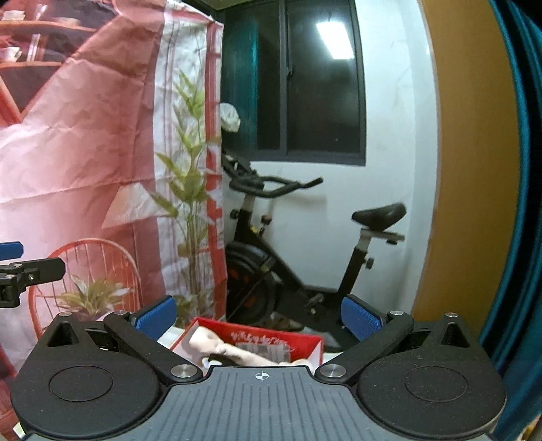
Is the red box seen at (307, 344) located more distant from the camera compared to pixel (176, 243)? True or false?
false
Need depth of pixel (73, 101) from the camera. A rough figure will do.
47 centimetres
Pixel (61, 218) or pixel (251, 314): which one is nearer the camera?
pixel (61, 218)
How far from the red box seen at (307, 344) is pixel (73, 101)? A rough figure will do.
86 centimetres
